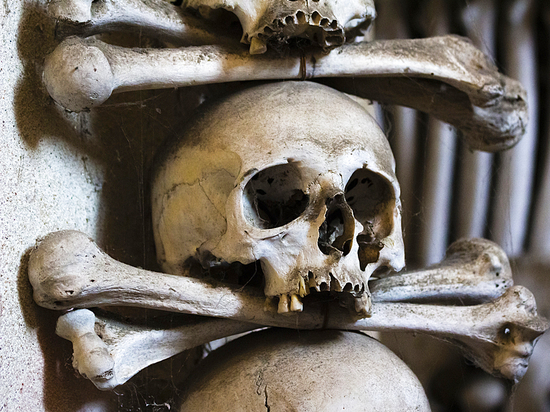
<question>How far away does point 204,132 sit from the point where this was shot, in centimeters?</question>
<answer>~66 centimeters.</answer>
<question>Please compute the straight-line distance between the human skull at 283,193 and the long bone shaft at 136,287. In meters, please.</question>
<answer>~0.11 meters.</answer>
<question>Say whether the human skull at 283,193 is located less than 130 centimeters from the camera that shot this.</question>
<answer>Yes.</answer>
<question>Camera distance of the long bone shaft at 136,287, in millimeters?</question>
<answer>~621 millimeters.</answer>
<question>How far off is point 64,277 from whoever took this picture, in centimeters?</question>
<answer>~60 centimeters.</answer>
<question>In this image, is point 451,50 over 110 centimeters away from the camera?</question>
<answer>No.</answer>
